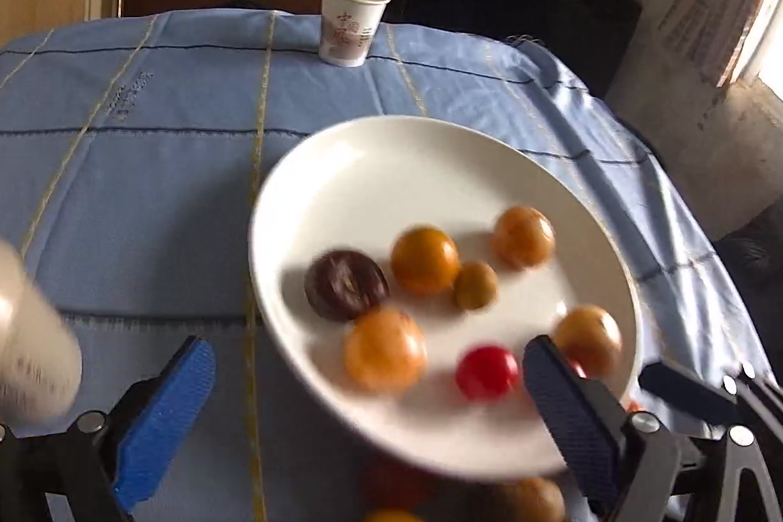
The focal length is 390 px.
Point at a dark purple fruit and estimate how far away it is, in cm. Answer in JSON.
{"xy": [346, 285], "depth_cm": 19.3}
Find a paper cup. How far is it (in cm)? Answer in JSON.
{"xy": [351, 23], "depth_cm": 36.5}
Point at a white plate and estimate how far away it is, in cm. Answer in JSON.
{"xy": [374, 170], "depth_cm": 27.6}
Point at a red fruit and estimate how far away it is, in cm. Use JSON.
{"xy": [487, 373], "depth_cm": 17.6}
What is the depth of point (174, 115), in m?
0.293
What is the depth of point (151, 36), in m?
0.378
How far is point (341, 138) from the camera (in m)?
0.261
